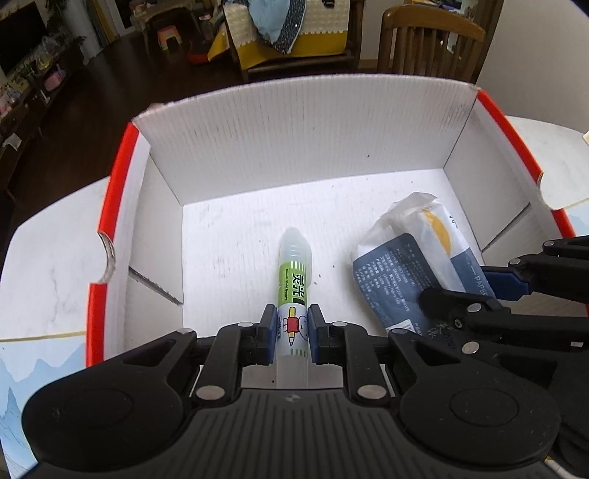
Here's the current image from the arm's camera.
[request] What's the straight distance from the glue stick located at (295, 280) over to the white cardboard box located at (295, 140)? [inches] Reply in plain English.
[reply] Best guess: 4.2 inches.
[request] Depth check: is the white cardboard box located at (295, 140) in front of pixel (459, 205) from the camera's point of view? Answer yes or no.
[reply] yes
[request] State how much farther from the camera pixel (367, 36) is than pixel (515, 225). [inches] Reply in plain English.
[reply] That's about 47.1 inches.
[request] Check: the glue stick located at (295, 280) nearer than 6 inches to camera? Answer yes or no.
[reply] no
